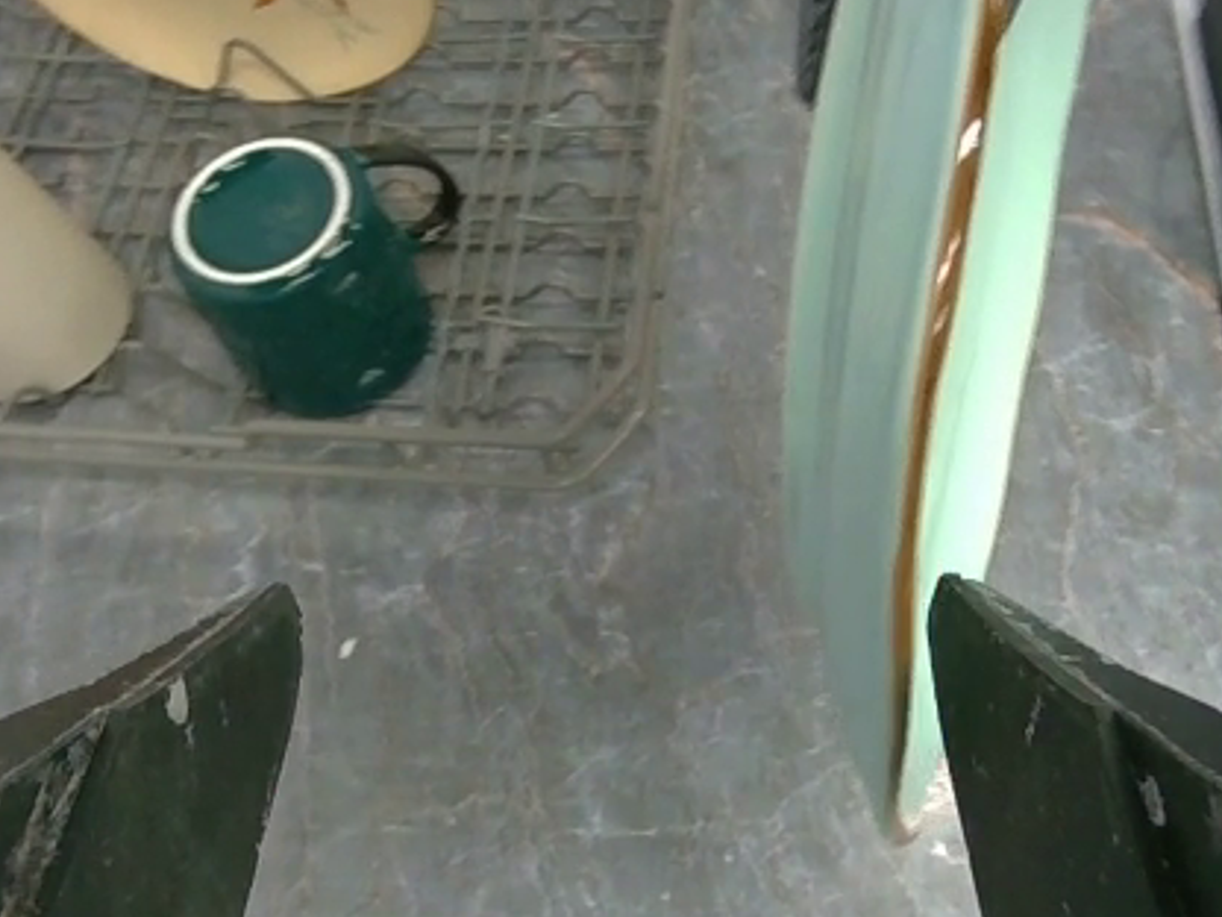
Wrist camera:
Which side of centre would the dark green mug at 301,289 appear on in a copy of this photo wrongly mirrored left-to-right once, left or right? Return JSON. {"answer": "right"}
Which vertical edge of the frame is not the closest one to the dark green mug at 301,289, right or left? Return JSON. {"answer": "right"}
